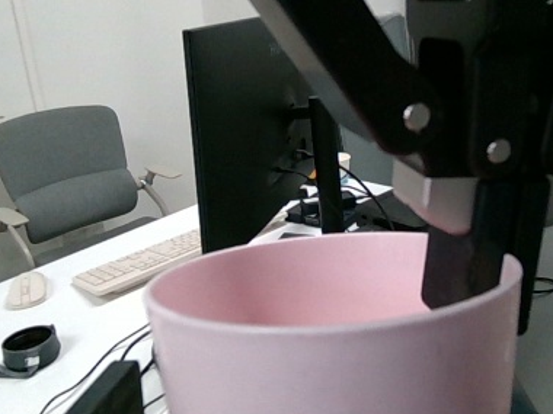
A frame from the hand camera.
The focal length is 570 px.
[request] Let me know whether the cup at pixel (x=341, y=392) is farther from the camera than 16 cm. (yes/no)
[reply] No
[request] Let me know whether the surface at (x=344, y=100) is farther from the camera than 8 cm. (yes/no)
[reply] Yes
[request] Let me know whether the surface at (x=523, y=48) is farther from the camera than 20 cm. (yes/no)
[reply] No
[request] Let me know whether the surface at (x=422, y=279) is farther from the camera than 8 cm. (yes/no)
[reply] Yes
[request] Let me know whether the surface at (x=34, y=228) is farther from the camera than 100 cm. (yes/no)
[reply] Yes
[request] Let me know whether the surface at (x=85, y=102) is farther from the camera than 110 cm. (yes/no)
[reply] Yes
